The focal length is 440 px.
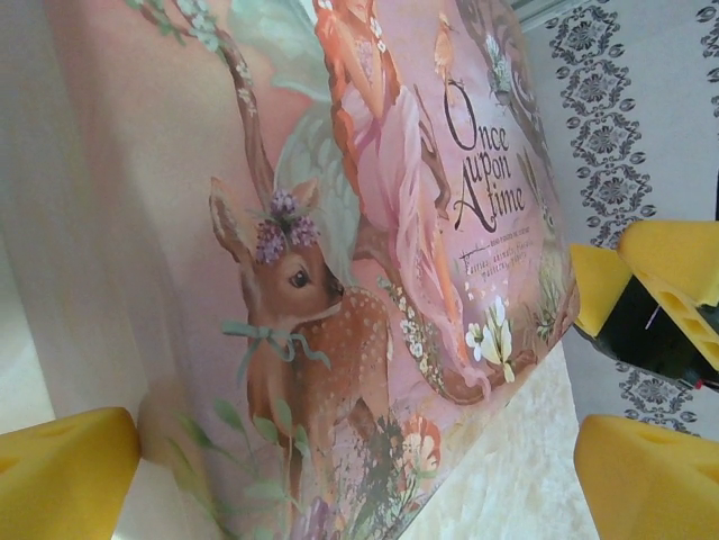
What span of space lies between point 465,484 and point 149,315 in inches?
11.15

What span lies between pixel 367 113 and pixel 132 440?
9.1 centimetres

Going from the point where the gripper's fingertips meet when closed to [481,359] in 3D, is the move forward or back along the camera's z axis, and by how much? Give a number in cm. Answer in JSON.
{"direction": "forward", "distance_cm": 4.9}

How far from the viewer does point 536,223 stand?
202 millimetres

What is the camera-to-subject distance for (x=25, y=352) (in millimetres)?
122

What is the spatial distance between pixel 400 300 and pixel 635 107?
20.12 inches

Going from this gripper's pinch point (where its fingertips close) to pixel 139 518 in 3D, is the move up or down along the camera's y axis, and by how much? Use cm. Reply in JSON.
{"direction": "down", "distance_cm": 2.2}

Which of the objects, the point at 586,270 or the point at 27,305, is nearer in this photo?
the point at 27,305

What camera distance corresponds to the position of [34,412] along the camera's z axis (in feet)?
0.400

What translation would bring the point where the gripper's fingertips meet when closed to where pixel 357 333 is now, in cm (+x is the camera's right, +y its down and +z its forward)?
(0.0, -2.1, 0.2)

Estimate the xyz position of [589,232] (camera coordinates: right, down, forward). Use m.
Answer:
(0.284, -0.049, 0.526)

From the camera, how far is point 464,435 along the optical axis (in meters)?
0.130

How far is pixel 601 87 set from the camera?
495 mm

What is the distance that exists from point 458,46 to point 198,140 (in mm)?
126

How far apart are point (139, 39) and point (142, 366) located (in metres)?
0.054

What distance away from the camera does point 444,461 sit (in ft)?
0.394

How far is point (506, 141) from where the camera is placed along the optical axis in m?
0.185

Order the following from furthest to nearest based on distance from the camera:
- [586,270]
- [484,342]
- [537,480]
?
[537,480] → [586,270] → [484,342]

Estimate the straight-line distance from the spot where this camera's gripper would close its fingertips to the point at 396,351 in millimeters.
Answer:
22

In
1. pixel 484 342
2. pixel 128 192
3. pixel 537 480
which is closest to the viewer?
pixel 128 192

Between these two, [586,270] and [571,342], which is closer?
[586,270]

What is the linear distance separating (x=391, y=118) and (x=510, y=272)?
8.5 cm

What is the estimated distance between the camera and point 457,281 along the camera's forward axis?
136mm

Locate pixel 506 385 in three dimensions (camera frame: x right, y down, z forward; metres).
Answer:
(0.056, 0.040, 0.159)

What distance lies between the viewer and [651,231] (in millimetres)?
166

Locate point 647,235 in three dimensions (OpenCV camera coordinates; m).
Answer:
(0.112, -0.014, 0.166)

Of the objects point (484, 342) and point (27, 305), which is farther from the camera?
point (484, 342)
